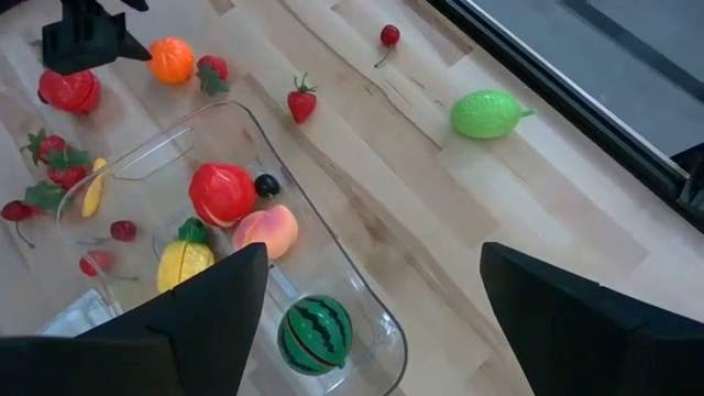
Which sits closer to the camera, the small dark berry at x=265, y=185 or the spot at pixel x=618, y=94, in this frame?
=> the small dark berry at x=265, y=185
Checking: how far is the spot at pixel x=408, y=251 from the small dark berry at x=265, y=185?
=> 0.157 m
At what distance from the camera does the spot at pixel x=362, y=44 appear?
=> 0.429 m
